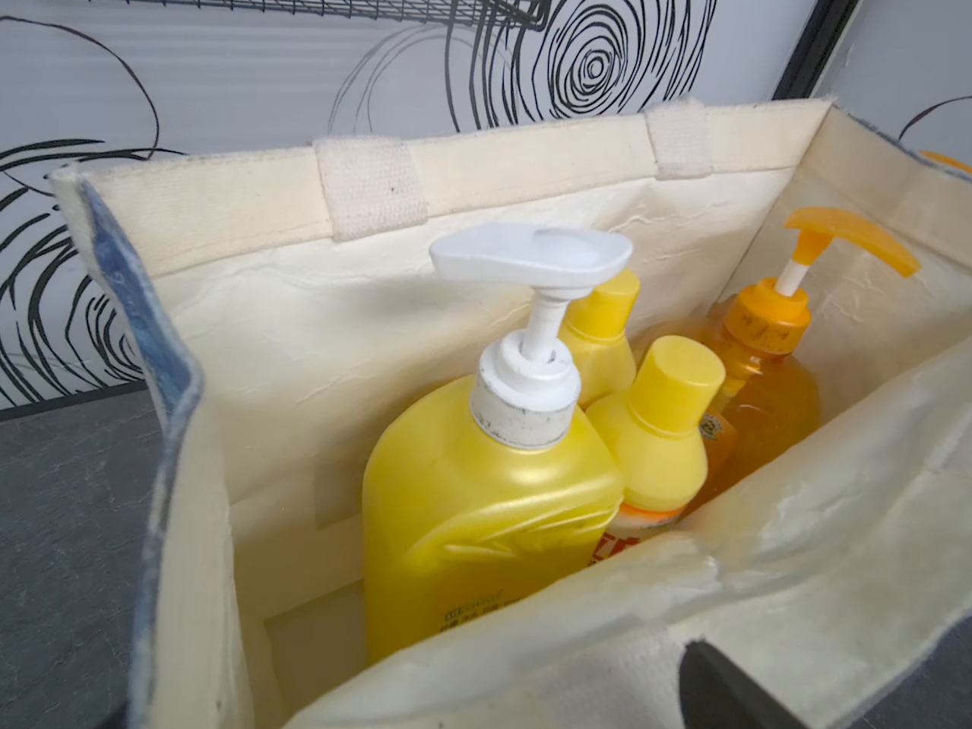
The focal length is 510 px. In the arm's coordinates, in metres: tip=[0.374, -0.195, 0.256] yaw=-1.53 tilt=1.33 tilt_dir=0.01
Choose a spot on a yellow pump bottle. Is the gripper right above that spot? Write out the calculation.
Yellow pump bottle: at (469, 527)
Going straight down, the gripper lands: below the picture
Error right in the picture ~ 0.013 m
Error up in the picture ~ 0.059 m
Picture right, in the arm's axes = (cos(yaw), sin(yaw)) = (cos(-1.53), sin(-1.53)) = (0.041, -0.999)
Picture up, in the arm's axes = (-sin(yaw), cos(yaw)) = (0.999, 0.041)
Move = error right * picture right + error up * picture up = 0.013 * (0.041, -0.999) + 0.059 * (0.999, 0.041) = (0.059, -0.011) m
Target = tip + move = (0.374, -0.195) + (0.059, -0.011) = (0.433, -0.206) m
Length of the move = sqrt(0.059**2 + (-0.011)**2) = 0.060 m
Lined up (within 0.02 m)? 0.060 >= 0.02, so no
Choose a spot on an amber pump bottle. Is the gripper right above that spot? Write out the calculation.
Amber pump bottle: at (763, 384)
Going straight down, the gripper lands: below the picture
Error right in the picture ~ 0.178 m
Error up in the picture ~ 0.163 m
Picture right, in the arm's axes = (cos(yaw), sin(yaw)) = (cos(-1.53), sin(-1.53)) = (0.041, -0.999)
Picture up, in the arm's axes = (-sin(yaw), cos(yaw)) = (0.999, 0.041)
Move = error right * picture right + error up * picture up = 0.178 * (0.041, -0.999) + 0.163 * (0.999, 0.041) = (0.170, -0.171) m
Target = tip + move = (0.374, -0.195) + (0.170, -0.171) = (0.544, -0.366) m
Length of the move = sqrt(0.170**2 + (-0.171)**2) = 0.241 m
Lined up (within 0.02 m)? 0.241 >= 0.02, so no
